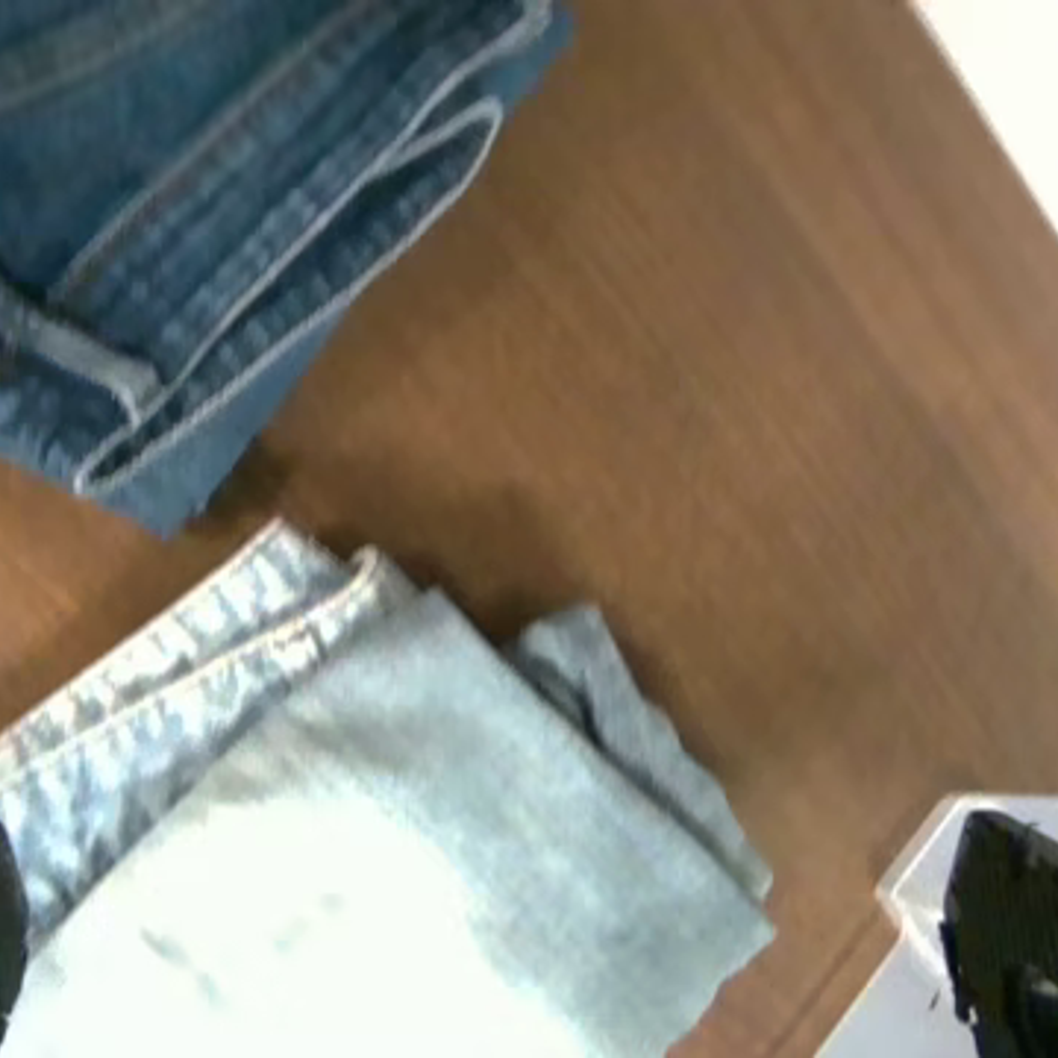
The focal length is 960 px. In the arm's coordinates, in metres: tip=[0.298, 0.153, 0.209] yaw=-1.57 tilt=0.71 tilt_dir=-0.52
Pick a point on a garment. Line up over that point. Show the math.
Garment: pixel (51, 207)
Where the gripper would land: (218, 734)
Error right in the picture ≈ -0.053 m
Error up in the picture ≈ 0.138 m
Picture right, in the arm's axes = (cos(yaw), sin(yaw)) = (cos(-1.57), sin(-1.57)) = (0.001, -1.000)
Picture up, in the arm's axes = (-sin(yaw), cos(yaw)) = (1.000, 0.001)
Move = error right · picture right + error up · picture up = -0.053 · (0.001, -1.000) + 0.138 · (1.000, 0.001) = (0.138, 0.053) m
New position = tip + move = (0.298, 0.153) + (0.138, 0.053) = (0.436, 0.206) m
Length of the move = √(0.138² + 0.053²) = 0.148 m
Lined up to begin with (within 0.02 m)? 0.148 ≥ 0.02, so no
